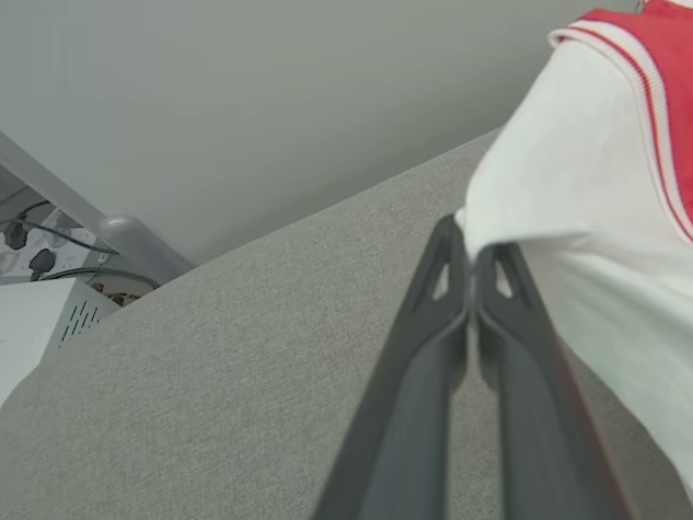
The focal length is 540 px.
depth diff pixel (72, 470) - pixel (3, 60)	-0.095 metres
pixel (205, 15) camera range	0.430 metres
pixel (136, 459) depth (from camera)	0.324 metres
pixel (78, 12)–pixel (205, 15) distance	0.088 metres
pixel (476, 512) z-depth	0.239 metres
